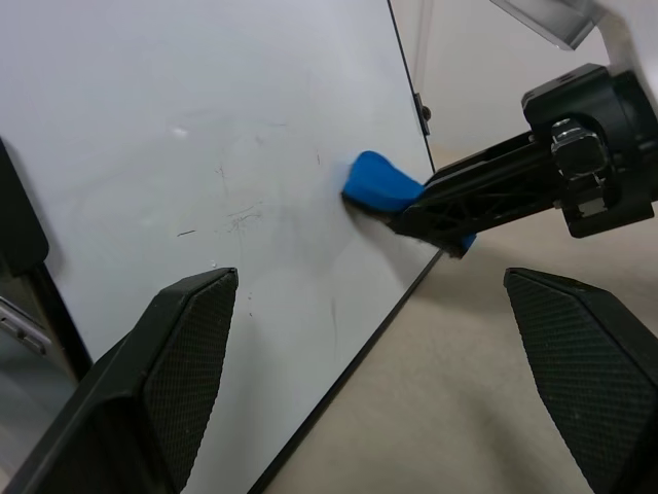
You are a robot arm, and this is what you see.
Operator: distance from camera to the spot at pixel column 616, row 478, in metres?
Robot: Somewhere near 0.063 metres.
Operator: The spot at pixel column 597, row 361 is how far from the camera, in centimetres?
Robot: I'd estimate 6.7 centimetres.
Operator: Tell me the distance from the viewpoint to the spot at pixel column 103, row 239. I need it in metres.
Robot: 0.102 metres.
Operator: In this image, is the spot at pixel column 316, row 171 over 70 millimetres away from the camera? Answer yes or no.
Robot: Yes
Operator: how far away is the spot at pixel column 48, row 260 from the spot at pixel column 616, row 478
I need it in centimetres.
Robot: The distance is about 11.8 centimetres.
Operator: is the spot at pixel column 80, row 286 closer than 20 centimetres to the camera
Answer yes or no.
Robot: Yes
